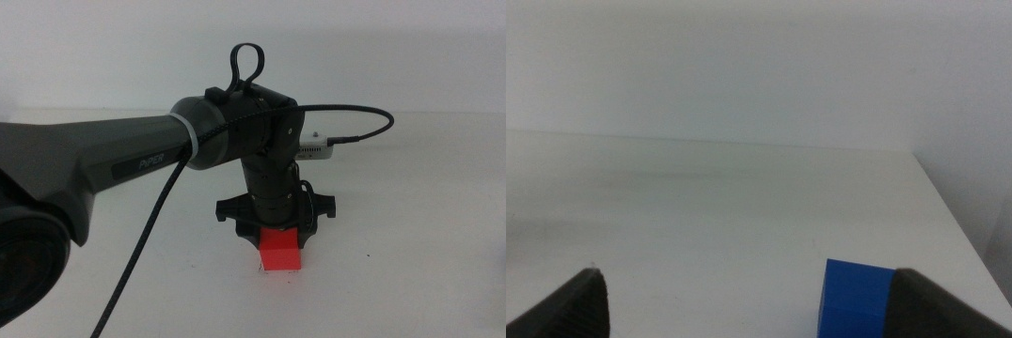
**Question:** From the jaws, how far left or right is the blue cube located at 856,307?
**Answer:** Right 7.6 centimetres.

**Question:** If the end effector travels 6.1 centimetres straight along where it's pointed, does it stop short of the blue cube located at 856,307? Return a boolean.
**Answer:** True

